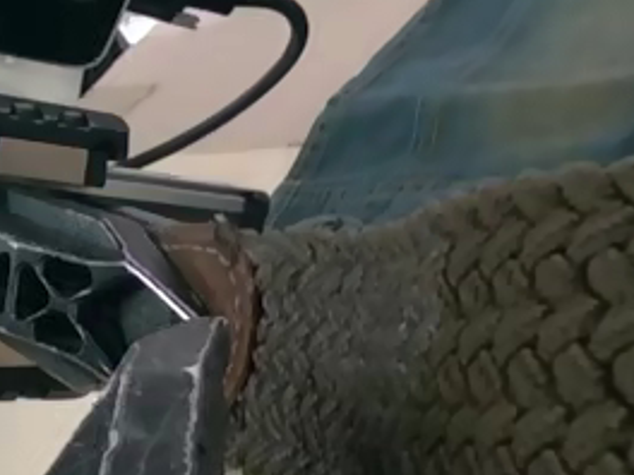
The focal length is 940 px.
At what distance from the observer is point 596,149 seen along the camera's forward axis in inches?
14.70

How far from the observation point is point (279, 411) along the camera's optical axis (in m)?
0.117

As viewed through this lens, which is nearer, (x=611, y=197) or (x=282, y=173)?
(x=611, y=197)

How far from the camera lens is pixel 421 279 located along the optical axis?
3.49 inches

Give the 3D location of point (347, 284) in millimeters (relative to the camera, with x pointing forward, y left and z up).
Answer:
(102, -3, -5)

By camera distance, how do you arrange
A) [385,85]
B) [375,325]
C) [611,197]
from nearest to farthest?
[611,197] → [375,325] → [385,85]

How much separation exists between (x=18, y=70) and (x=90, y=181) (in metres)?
0.032

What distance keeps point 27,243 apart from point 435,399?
91mm

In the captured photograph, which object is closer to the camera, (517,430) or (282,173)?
(517,430)

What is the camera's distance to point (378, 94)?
0.498 meters

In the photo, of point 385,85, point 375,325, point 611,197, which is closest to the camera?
point 611,197

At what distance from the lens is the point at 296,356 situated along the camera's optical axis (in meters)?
0.114

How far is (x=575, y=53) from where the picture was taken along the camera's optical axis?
1.421ft

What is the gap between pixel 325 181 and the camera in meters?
0.469

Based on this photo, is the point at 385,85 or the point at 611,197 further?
the point at 385,85

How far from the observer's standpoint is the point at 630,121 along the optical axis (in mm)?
374

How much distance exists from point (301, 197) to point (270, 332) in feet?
1.162

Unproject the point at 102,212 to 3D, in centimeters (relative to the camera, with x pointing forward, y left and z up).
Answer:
(14.7, 3.4, 0.4)

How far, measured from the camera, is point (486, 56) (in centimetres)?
47.4

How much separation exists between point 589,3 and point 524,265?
1.355 feet

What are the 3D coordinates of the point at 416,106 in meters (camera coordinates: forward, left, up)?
(0.471, -0.049, 0.065)
